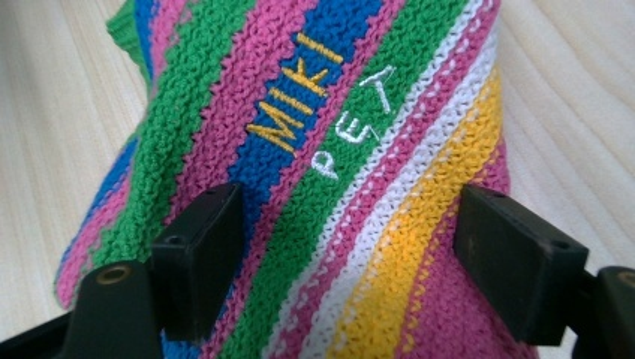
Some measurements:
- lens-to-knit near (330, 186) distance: 9.1 centimetres
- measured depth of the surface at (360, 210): 9.1 centimetres
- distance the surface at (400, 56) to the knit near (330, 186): 3.9 centimetres
